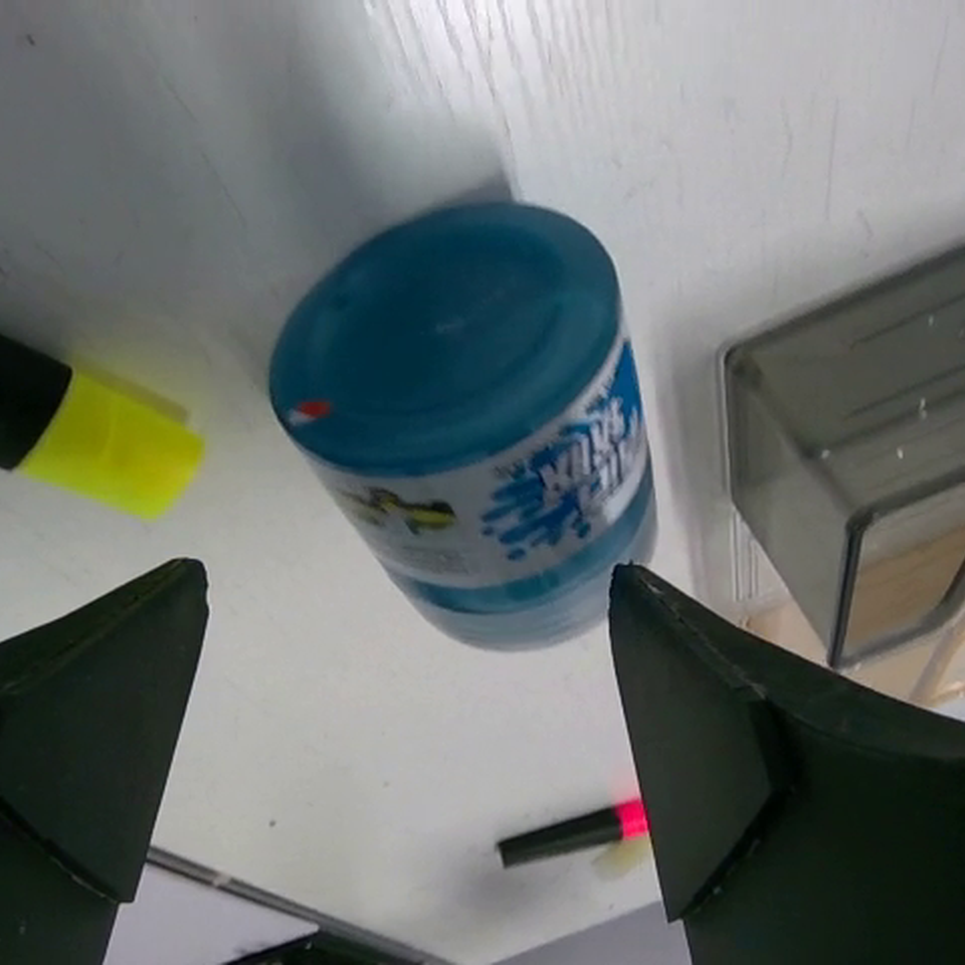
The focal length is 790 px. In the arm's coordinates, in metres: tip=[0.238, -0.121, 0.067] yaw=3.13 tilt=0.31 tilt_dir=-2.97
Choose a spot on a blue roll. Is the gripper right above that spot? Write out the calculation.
Blue roll: at (467, 403)
Where the gripper would land: (401, 575)
Error right in the image ≈ 0.014 m
Error up in the image ≈ 0.036 m
Image right, in the arm's axes = (cos(yaw), sin(yaw)) = (cos(3.13), sin(3.13)) = (-1.000, 0.012)
Image up, in the arm's axes = (-sin(yaw), cos(yaw)) = (-0.012, -1.000)
Move = error right × image right + error up × image up = 0.014 × (-1.000, 0.012) + 0.036 × (-0.012, -1.000) = (-0.014, -0.036) m
Goal = tip + move = (0.238, -0.121) + (-0.014, -0.036) = (0.224, -0.157) m
Length of the move = √((-0.014)² + (-0.036)²) = 0.039 m
Lined up (within 0.02 m)? 0.039 ≥ 0.02, so no
